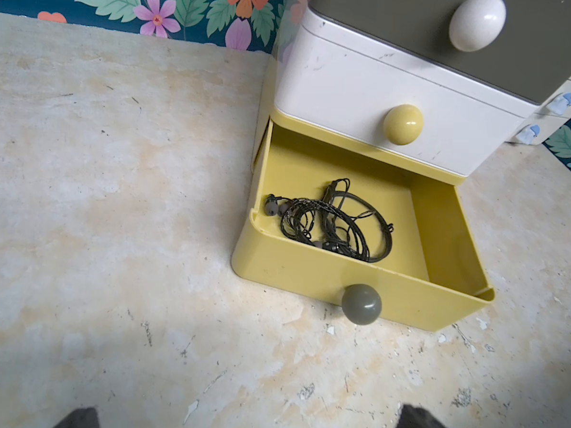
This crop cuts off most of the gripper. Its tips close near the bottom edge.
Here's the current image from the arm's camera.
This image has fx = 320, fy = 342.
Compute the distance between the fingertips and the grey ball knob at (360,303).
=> 0.158m
